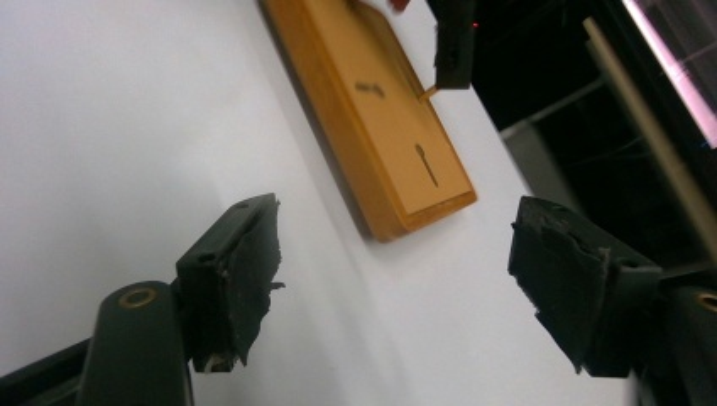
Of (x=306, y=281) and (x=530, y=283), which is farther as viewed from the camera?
(x=306, y=281)

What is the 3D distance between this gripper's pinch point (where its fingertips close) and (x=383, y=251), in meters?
0.101

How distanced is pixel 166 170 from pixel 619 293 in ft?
0.480

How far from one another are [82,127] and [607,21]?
3.989ft

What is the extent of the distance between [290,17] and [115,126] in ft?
0.377

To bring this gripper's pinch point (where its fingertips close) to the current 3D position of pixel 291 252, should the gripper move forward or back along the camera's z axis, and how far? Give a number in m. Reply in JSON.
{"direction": "forward", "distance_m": 0.054}

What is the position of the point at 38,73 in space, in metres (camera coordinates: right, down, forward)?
(-0.109, -0.044, 0.124)

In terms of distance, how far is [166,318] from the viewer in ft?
0.190

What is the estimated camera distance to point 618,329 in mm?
68

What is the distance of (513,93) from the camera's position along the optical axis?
5.965 ft

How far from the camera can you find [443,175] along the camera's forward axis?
0.823ft

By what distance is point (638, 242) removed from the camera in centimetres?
172.6

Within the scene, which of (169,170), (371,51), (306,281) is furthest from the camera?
(371,51)

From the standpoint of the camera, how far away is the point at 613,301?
6.6 cm

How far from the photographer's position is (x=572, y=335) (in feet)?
0.247

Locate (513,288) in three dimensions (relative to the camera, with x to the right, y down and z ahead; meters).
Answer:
(0.129, 0.071, 0.304)

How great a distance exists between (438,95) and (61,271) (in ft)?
1.070

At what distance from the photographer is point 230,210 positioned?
0.292ft

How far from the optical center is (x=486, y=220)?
319 millimetres

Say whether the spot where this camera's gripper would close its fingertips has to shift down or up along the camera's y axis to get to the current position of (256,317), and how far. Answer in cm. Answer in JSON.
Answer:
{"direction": "down", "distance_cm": 1.9}

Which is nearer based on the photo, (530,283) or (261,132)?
(530,283)

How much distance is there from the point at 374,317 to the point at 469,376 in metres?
0.081

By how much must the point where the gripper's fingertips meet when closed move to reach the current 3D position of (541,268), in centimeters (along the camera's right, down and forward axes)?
(3.4, 0.9, -2.6)

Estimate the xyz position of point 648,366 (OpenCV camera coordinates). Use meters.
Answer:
(0.052, 0.030, 0.066)

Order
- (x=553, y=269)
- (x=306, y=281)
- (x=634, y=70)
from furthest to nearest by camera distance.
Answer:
(x=634, y=70) > (x=306, y=281) > (x=553, y=269)

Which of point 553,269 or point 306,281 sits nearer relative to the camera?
point 553,269

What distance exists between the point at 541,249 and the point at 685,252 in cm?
210.4
